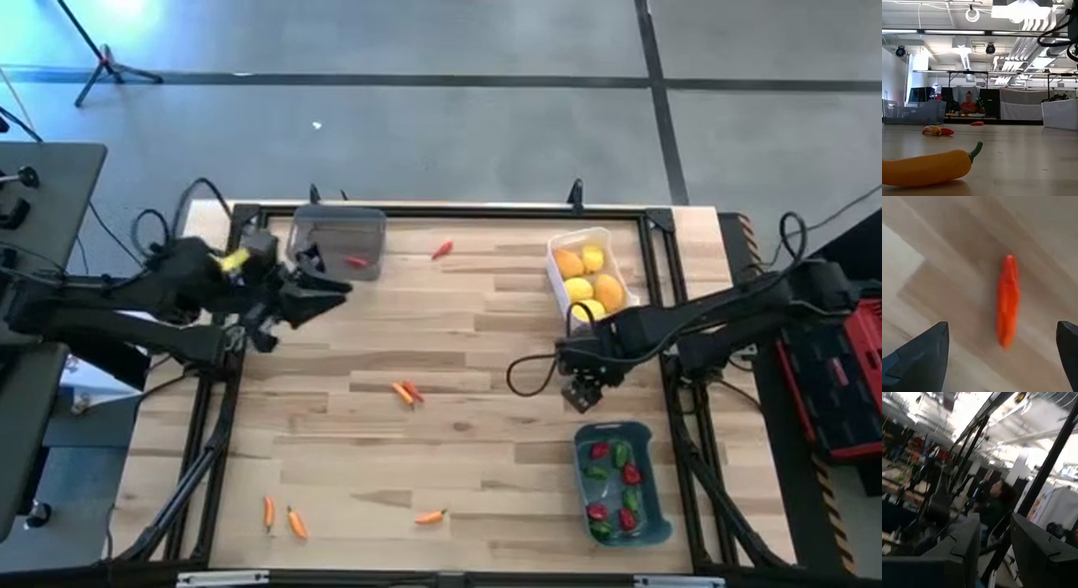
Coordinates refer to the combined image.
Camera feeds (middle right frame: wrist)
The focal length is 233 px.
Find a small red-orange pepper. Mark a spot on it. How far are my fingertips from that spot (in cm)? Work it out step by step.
Where the fingertips would meet: pixel (1008, 331), depth ≈ 10.9 cm
Small red-orange pepper: pixel (1006, 300), depth ≈ 13.7 cm
Forward = object depth − fingertip depth = 13.7 − 10.9 = 2.8 cm
Right of the fingertips ≈ 0.2 cm
Down from the fingertips ≈ -1.3 cm
Straight-line distance = √(forward² + right² + down²) = √(2.8² + 0.2² + (-1.3)²) = 3.1 cm
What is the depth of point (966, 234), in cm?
13.2
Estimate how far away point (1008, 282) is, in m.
0.136
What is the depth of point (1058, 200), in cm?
12.4
